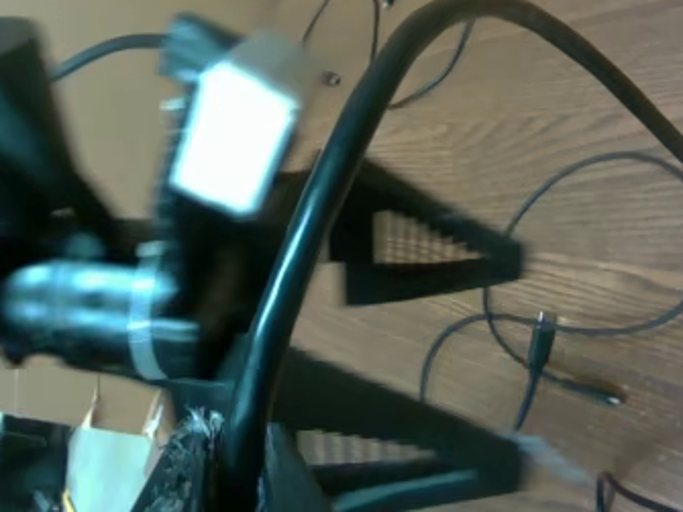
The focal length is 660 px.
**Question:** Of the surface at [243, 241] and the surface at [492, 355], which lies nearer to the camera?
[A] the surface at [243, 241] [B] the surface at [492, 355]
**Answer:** [A]

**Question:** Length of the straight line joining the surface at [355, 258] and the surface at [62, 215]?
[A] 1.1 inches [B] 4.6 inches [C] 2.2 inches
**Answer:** [B]

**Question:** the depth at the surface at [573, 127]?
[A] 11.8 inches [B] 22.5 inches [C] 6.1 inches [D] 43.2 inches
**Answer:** [B]

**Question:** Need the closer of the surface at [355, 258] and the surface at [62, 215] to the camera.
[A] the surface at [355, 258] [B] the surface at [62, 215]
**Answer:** [B]

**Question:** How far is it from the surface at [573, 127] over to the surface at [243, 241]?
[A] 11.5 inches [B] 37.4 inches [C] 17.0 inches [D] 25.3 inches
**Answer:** [C]

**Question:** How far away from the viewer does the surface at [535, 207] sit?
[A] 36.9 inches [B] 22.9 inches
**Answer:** [B]

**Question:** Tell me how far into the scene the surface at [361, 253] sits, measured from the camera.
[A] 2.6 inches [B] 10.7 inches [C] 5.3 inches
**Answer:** [B]

